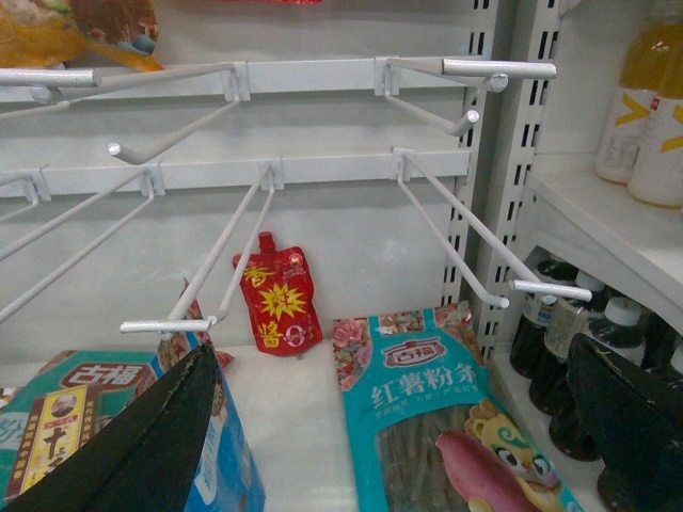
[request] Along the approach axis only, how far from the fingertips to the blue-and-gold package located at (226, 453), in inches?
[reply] 6.1in
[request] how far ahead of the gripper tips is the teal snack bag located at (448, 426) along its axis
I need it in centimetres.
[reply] 21.4cm
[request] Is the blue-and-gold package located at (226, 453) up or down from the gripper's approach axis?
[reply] down
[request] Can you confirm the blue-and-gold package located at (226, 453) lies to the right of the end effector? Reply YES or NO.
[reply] NO
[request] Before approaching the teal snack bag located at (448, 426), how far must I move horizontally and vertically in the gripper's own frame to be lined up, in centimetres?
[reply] right by 9.1cm, down by 28.7cm
